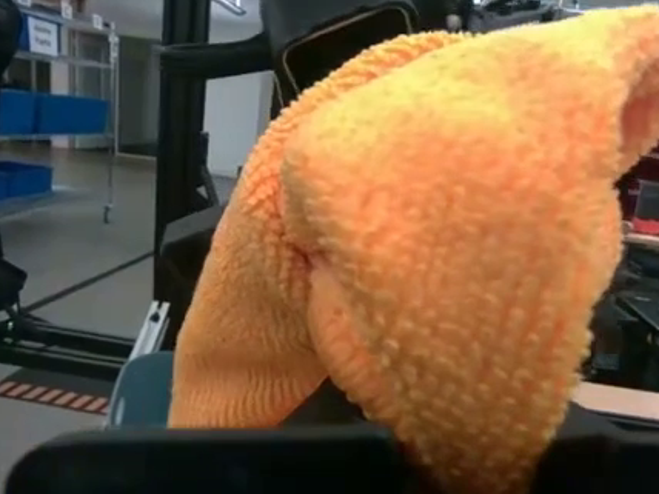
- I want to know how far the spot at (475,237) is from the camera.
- approx. 2.4 inches
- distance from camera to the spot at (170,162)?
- approx. 20.2 inches
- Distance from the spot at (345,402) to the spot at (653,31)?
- approx. 2.7 inches
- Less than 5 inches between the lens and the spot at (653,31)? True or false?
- true
